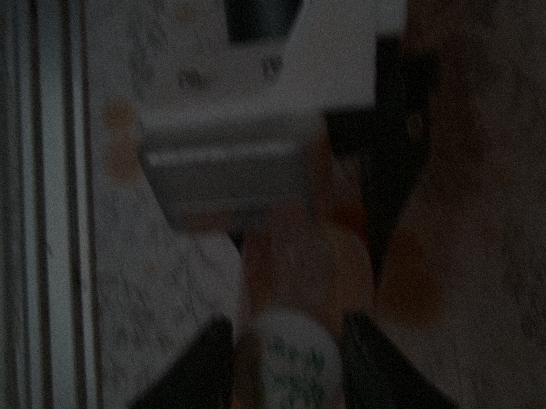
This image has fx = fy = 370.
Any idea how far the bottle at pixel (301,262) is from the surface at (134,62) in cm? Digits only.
26.0
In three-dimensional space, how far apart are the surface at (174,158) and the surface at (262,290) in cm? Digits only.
8.2
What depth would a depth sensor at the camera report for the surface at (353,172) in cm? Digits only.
29.7
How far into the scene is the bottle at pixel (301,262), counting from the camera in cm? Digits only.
15.6
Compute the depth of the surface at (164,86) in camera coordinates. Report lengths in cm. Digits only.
10.0
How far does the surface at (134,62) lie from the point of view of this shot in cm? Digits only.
32.3
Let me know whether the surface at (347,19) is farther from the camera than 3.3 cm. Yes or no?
yes
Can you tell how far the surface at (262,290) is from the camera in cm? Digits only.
15.3
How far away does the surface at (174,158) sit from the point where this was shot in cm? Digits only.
8.7
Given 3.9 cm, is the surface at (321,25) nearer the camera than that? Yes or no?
no
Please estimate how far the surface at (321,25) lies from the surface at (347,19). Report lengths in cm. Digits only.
0.6
